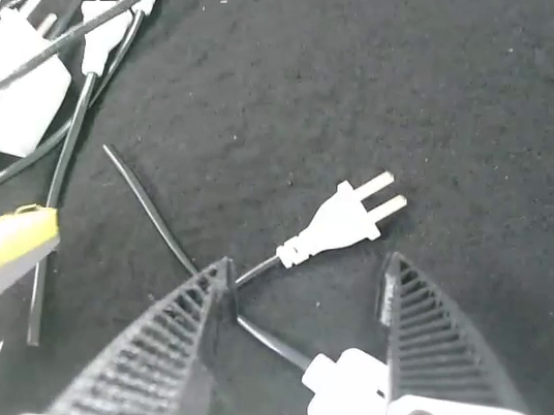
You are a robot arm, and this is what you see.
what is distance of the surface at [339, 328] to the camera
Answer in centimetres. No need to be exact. Approximately 18 centimetres.
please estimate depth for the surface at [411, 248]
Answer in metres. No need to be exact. Somewhere near 0.18 metres.
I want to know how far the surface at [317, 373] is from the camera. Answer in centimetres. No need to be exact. Its depth is about 17 centimetres.
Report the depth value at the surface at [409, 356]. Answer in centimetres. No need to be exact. The camera is 9 centimetres from the surface at [409, 356].
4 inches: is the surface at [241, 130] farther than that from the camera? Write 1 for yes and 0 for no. 1
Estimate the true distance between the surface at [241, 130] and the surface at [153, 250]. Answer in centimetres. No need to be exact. About 7 centimetres, straight-line.
